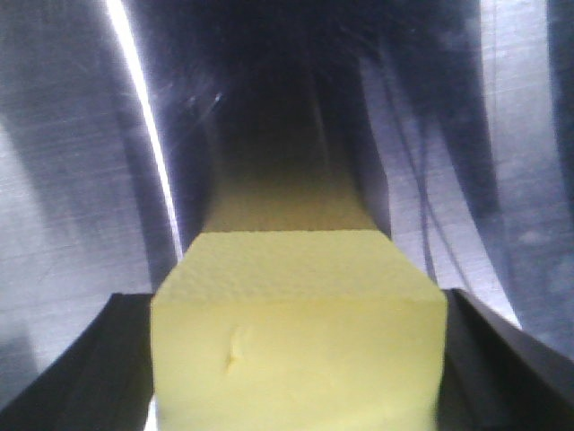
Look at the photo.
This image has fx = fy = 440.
- the point at 204,303 depth estimate: 0.08 m
- the point at 39,215 z distance from camera: 0.14 m
- lens-to-point at 133,391 distance: 0.08 m
- the point at 560,359 ↔ the point at 407,180 distance: 0.07 m
- distance camera to the point at 407,180: 0.14 m
- closest between the point at 560,359 and the point at 547,178: the point at 560,359
- the point at 308,230 distance from lens: 0.14 m
- the point at 308,230–the point at 39,215 distance: 0.08 m
